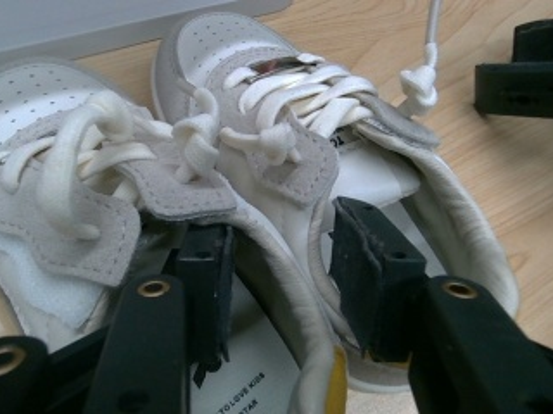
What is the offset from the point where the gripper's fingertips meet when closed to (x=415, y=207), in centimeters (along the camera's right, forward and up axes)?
(4.0, 0.1, 0.7)

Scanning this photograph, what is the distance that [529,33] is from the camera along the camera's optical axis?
213 mm

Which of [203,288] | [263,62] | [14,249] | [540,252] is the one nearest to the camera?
[203,288]

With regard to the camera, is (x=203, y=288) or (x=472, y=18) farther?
(x=472, y=18)

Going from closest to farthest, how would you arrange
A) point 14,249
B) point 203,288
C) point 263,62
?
point 203,288 → point 14,249 → point 263,62

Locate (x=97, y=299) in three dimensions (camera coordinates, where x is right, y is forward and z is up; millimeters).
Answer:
(-38, 77, -20)

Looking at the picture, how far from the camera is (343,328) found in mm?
89

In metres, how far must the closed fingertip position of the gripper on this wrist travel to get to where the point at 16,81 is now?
0.098

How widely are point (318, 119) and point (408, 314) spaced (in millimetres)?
55

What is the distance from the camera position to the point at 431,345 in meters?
0.068

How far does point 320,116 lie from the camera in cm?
10.5

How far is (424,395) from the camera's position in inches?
2.78

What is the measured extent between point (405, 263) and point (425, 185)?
0.052 meters

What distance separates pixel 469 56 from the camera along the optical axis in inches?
8.97

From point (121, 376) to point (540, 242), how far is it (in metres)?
0.197

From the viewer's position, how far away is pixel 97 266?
7.4 centimetres

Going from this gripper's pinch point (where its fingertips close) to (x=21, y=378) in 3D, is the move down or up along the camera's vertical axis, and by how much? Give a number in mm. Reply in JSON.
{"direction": "down", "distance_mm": 16}

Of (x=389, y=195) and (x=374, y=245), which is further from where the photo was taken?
(x=389, y=195)

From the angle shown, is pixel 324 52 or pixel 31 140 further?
pixel 324 52

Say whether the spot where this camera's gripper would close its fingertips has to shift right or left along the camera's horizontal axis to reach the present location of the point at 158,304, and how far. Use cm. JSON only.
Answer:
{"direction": "left", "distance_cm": 2.1}

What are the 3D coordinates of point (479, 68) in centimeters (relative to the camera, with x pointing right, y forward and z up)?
(10.1, 19.5, 7.0)

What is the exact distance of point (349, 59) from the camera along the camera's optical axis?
0.206 m

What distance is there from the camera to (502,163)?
19.9cm

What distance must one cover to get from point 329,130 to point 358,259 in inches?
1.50

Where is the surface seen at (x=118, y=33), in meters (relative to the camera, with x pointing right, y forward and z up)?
(-0.076, 0.174, 0.083)

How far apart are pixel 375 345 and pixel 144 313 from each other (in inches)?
1.82

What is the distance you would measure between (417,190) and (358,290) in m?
0.048
